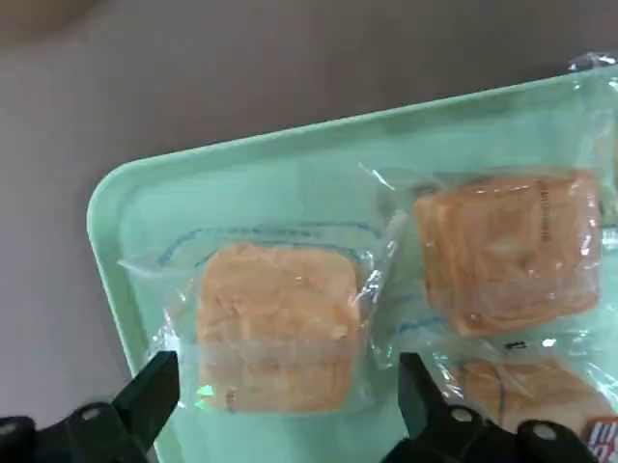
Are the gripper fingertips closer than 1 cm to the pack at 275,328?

no

